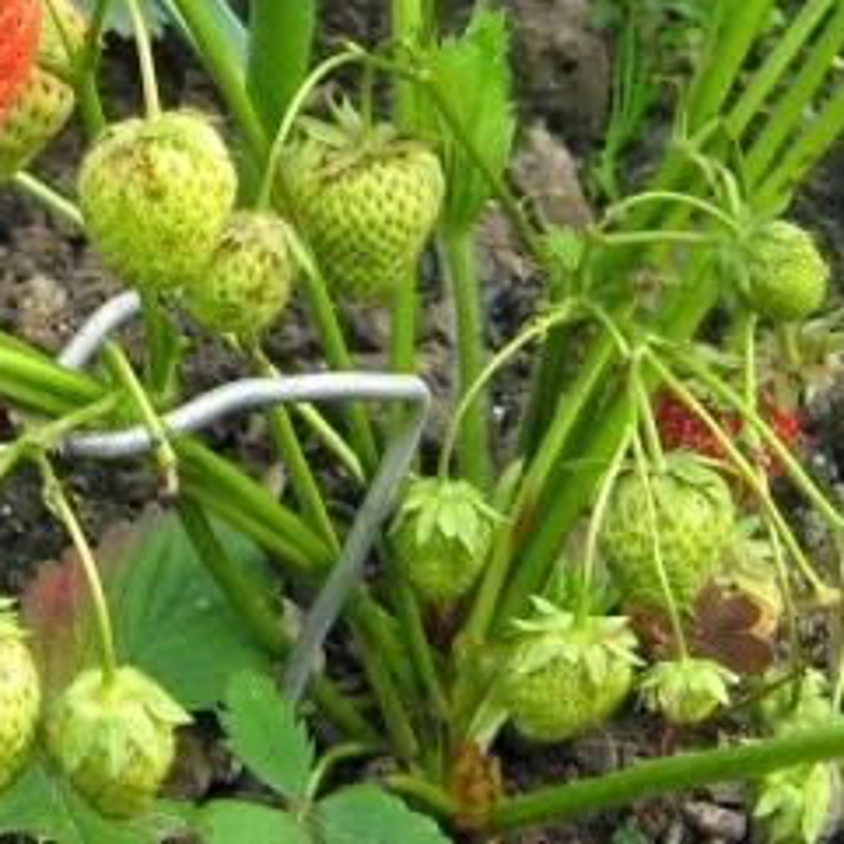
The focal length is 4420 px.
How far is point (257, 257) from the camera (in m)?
0.452
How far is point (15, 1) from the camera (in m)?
0.441
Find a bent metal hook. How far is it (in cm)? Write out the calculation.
Pixel: (260, 400)
Opposite edges: (92, 313), (376, 537)
Size in pixels = √((376 - 92)² + (537 - 313)²) = 362 px
Real size ≈ 4.0 cm
Distance = focal length · real size / size in pixels = 4420 · 4.0 / 362 = 48.8 cm
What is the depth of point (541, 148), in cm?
66.4
